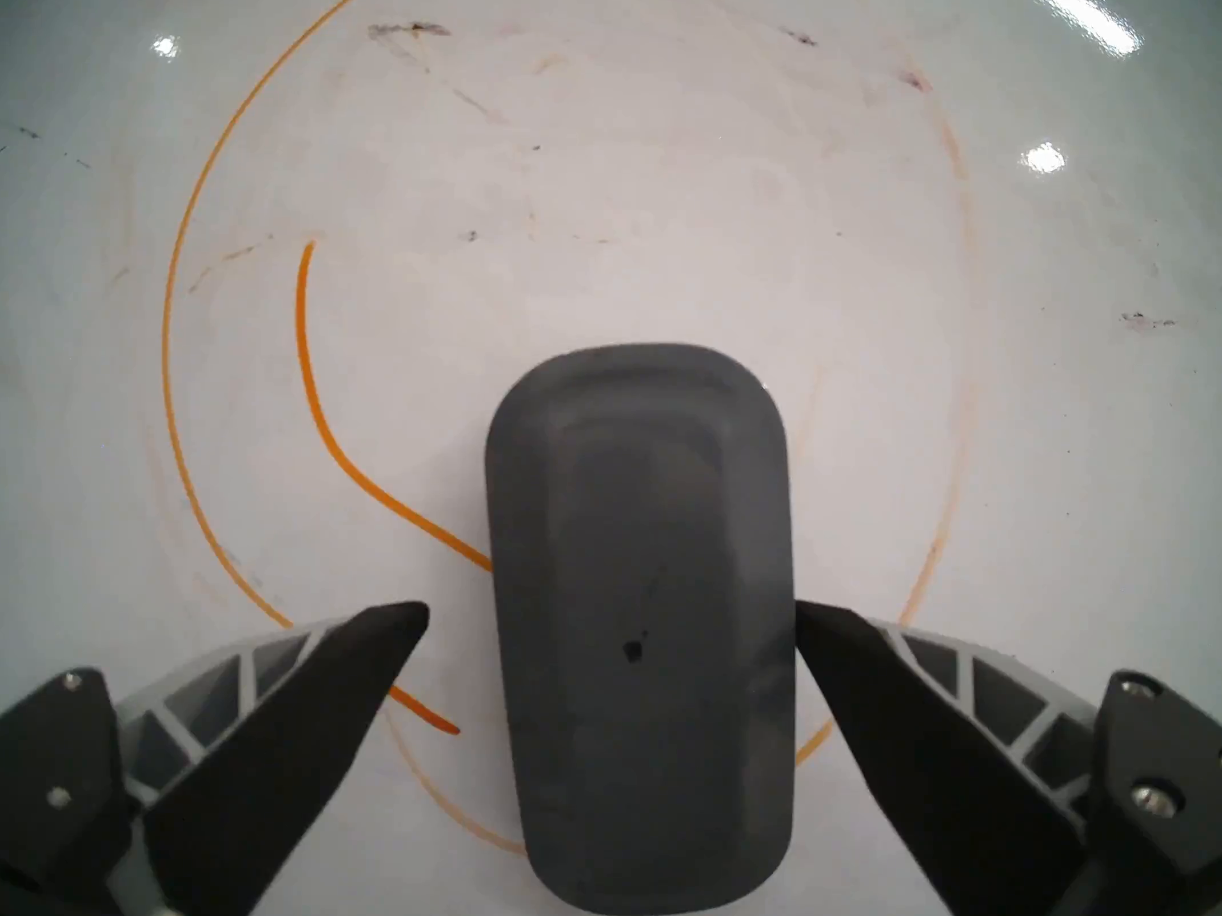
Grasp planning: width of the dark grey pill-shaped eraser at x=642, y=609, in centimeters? About 5.9 cm
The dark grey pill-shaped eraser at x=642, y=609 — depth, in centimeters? About 10.5 cm
